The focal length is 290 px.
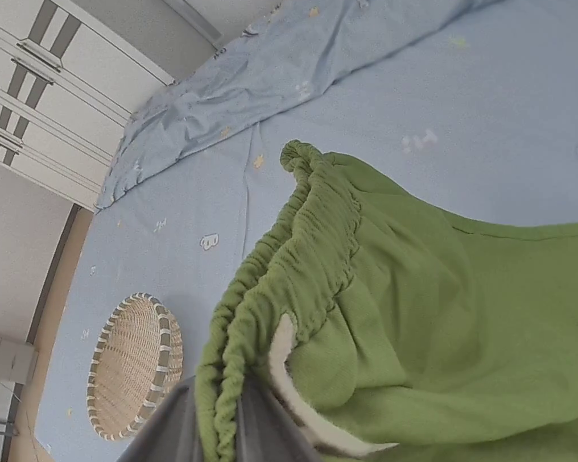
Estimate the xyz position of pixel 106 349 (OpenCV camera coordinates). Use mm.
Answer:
(-380, 263, 523)

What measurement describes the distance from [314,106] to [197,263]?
38.8 centimetres

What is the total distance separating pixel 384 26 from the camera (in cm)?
49.0

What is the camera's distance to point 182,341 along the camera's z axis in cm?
48.1

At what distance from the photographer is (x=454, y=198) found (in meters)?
0.35

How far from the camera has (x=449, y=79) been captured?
0.42 metres

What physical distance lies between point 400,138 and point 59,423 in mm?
1083

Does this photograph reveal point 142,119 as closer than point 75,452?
No

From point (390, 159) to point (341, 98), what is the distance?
18.5cm

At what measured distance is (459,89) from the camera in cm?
40.2

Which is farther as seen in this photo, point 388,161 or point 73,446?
point 73,446

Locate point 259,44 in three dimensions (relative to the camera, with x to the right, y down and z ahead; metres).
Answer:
(-0.057, -0.490, 0.699)

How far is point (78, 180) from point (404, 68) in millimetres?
2050

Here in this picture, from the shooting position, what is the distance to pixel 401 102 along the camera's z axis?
452mm

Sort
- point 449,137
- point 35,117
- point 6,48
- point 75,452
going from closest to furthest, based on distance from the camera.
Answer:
point 449,137
point 75,452
point 6,48
point 35,117

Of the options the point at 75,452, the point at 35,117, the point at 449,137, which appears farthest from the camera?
the point at 35,117

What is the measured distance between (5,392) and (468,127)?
11.242 ft

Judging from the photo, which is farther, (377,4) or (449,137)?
(377,4)

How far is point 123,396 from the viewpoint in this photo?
47.5 cm

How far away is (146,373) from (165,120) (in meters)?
0.70

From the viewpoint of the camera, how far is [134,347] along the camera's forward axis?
0.54 metres

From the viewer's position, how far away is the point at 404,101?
44.9 centimetres

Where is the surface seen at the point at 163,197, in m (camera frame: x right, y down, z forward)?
(-0.343, -0.094, 0.758)
